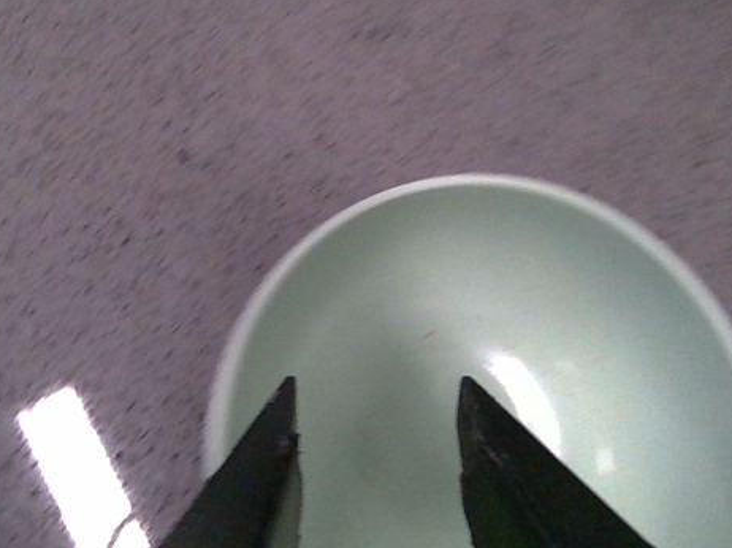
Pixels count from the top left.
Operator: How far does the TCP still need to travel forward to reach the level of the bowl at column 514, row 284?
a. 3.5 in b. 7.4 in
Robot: a
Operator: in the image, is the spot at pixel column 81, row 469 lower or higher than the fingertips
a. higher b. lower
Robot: b
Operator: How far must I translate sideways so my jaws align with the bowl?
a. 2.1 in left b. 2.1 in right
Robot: b
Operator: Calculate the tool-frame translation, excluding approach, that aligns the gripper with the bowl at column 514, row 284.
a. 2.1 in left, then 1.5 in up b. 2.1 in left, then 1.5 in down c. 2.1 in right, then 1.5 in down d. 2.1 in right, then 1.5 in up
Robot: c
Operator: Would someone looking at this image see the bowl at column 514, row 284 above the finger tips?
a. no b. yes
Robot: b
